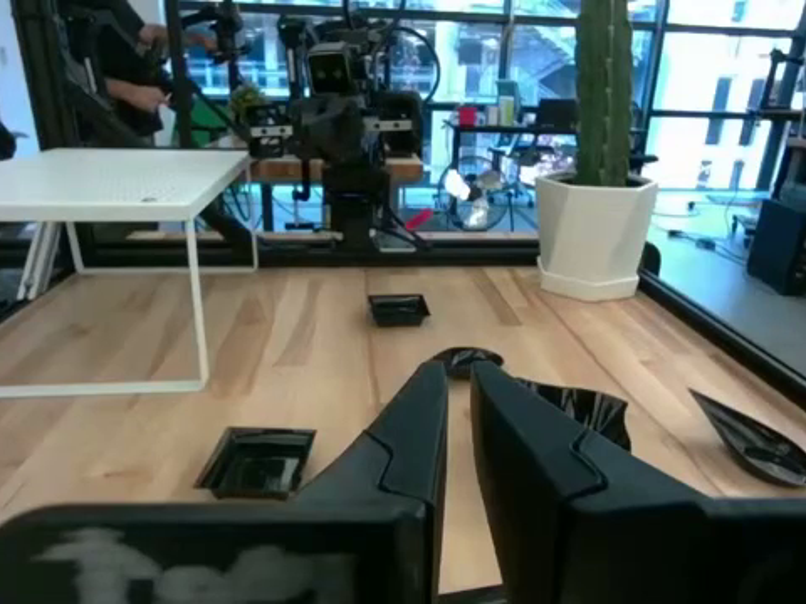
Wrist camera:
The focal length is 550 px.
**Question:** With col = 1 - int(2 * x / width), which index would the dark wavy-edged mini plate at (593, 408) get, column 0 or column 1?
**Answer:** column 0

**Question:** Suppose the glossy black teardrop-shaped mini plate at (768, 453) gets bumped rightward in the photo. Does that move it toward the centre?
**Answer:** no

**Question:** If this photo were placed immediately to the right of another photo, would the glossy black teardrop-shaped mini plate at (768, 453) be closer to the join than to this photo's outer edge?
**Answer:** no

